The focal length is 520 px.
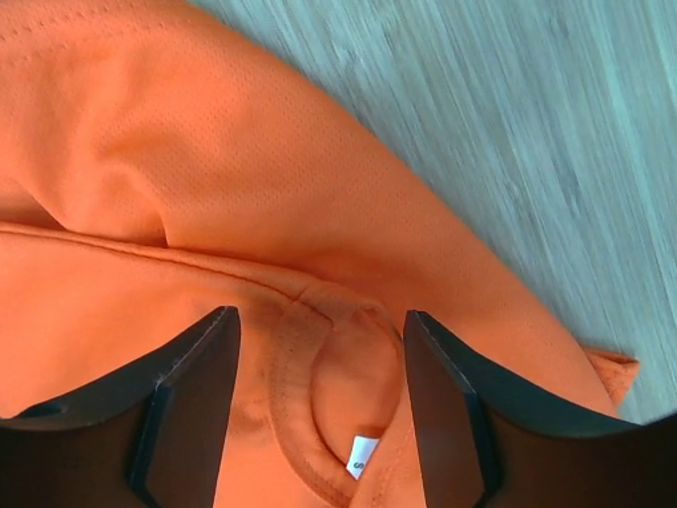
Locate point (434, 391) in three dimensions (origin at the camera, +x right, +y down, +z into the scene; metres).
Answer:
(0.020, 0.028, 0.108)

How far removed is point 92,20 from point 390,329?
122 millimetres

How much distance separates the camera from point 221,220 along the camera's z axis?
0.155m

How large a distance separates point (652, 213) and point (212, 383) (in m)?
0.153

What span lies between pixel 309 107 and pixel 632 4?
0.330 ft

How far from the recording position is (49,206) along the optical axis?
6.07 inches

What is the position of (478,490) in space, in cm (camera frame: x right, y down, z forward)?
(2.1, 3.5, 7.6)

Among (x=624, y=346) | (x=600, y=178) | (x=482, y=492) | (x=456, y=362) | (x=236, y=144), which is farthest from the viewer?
(x=624, y=346)

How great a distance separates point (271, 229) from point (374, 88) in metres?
0.054

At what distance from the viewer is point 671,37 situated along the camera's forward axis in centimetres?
15.8

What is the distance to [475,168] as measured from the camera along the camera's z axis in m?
0.169

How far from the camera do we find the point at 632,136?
167 mm

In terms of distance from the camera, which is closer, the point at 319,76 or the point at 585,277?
the point at 319,76

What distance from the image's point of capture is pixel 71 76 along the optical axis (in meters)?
0.137

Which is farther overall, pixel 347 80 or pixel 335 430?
pixel 335 430

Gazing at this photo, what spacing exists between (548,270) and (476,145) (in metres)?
0.052

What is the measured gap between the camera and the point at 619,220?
176 mm

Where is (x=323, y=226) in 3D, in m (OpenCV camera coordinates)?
(-0.005, -0.008, 0.159)

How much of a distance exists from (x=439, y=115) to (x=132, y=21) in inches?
3.62

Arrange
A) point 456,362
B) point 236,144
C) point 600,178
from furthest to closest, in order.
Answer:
point 600,178 > point 236,144 > point 456,362

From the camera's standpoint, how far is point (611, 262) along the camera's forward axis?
181 millimetres

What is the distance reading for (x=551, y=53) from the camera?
158mm
